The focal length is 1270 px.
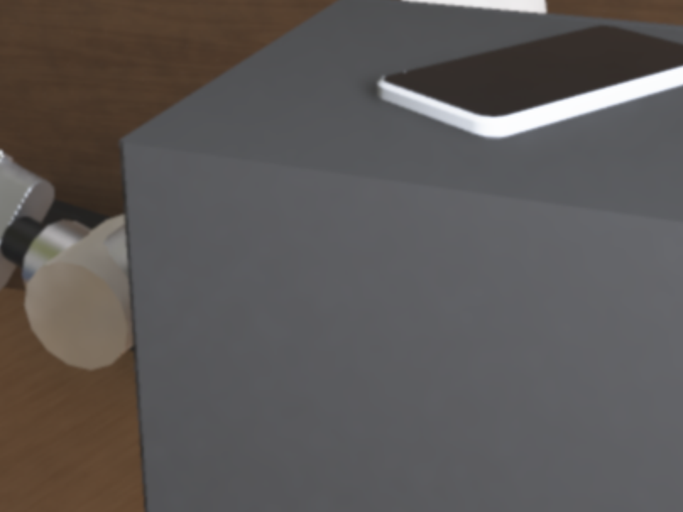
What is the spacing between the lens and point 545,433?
480mm

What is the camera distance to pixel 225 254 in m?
0.50

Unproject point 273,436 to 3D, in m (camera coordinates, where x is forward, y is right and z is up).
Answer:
(0.526, -0.028, -0.075)

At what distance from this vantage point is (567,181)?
0.46 metres

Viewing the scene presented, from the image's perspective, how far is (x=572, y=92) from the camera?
533 mm

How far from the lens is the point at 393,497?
517mm

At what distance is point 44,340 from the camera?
1.10 m

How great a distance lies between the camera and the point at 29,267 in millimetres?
1122

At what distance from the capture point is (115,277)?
1.06 metres

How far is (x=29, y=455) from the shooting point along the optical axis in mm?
2749
